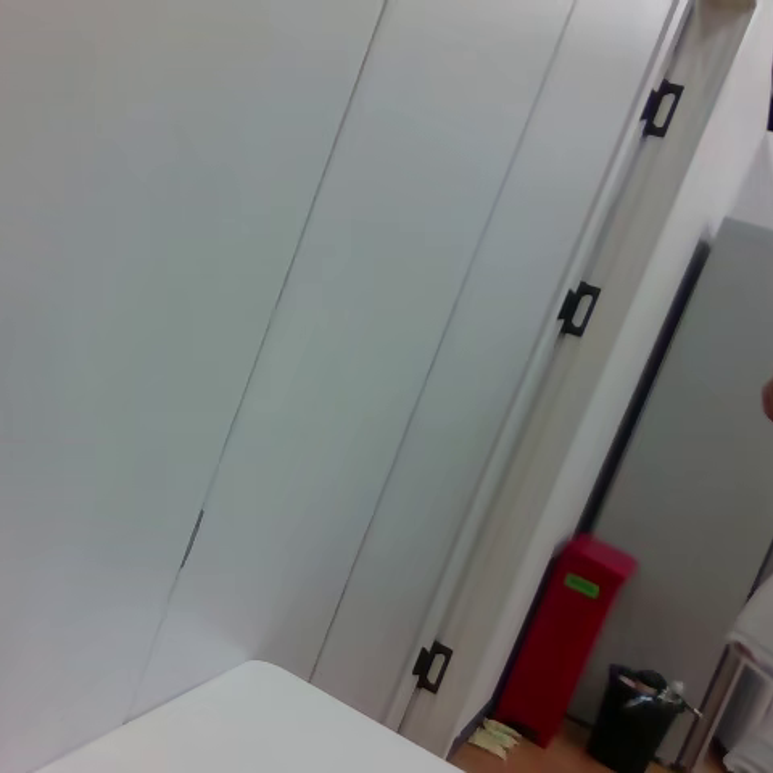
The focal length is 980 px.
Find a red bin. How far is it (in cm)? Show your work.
Position in the image: (567, 638)
Edges: (517, 728), (604, 543)
Apparent span = √((604 - 517)² + (728 - 543)²) = 204 px
Actual span ≈ 62.2 cm
Distance = focal length · actual span / apparent span = 980 · 62.2 / 204 = 298.8 cm
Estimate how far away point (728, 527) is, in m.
3.031
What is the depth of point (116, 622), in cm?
62.4
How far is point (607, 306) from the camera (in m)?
2.451
